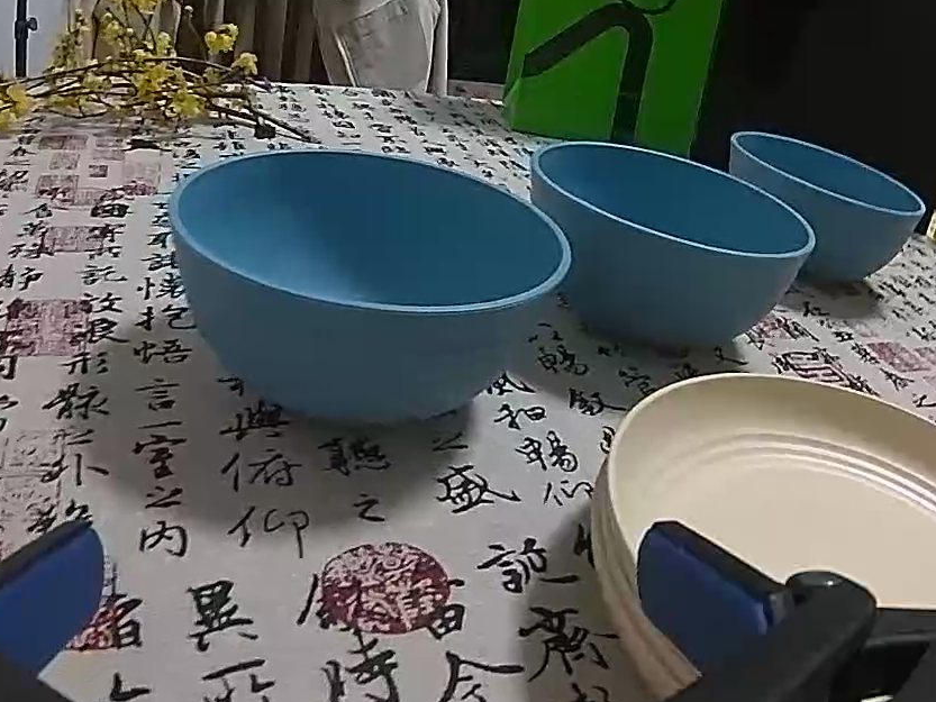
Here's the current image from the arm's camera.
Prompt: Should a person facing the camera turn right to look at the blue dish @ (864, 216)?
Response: No.

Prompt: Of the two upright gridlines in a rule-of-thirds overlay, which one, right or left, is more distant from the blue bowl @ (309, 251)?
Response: Right.

